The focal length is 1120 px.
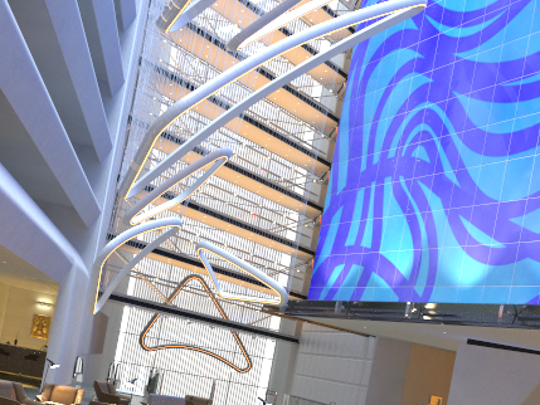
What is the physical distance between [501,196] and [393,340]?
17.1 m

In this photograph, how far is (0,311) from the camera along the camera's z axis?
147 feet

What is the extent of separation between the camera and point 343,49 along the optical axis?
32264 mm

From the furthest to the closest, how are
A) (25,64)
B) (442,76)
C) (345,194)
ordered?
(345,194) > (442,76) > (25,64)

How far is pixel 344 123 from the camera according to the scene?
46366 mm

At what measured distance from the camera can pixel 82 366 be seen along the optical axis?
45935 millimetres

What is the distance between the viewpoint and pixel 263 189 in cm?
6096

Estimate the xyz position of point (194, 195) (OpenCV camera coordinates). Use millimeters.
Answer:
(-3615, -328, 53784)

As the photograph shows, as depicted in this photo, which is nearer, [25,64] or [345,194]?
[25,64]

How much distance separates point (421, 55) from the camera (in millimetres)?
41573

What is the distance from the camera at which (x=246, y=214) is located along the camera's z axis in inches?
2288

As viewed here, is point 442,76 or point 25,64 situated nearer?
point 25,64

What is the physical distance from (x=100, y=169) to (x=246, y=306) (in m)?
17.9

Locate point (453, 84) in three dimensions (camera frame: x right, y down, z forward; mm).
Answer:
(6038, -3822, 38880)

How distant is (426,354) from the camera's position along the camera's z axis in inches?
2027

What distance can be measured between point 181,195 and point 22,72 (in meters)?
15.4

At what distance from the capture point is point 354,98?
4605 cm

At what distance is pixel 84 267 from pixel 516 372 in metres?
16.0

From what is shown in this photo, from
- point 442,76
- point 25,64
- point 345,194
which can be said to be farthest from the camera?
point 345,194

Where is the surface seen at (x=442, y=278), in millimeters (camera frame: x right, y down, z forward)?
(5487, 2473, 36507)

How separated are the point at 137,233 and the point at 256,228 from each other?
22061 mm

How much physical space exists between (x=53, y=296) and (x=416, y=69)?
17348mm
